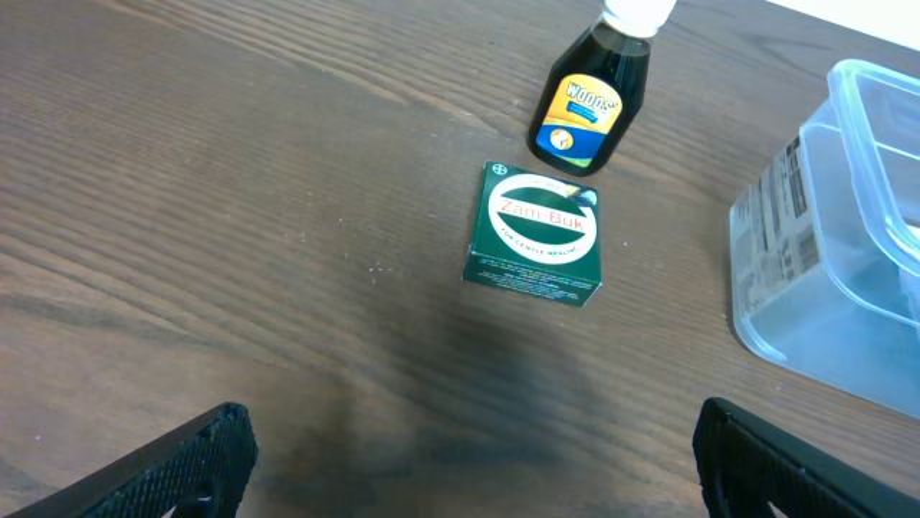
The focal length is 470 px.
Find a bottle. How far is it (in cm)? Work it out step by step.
Pixel: (592, 98)
Edges: (557, 62), (643, 94)
Span in pixels = √((643 − 557)² + (94 − 62)²) = 92 px
Real span ≈ 4.9 cm
Distance = focal length × real span / span in pixels = 470 × 4.9 / 92 = 25.0 cm
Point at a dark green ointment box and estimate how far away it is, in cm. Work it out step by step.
Pixel: (535, 246)
Edges: (475, 219), (598, 248)
Span in pixels = √((598 − 475)² + (248 − 219)²) = 126 px
Real span ≈ 6.2 cm
Distance = focal length × real span / span in pixels = 470 × 6.2 / 126 = 23.1 cm
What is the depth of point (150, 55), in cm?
28.0
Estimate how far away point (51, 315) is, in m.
0.190
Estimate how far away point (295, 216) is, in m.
0.237
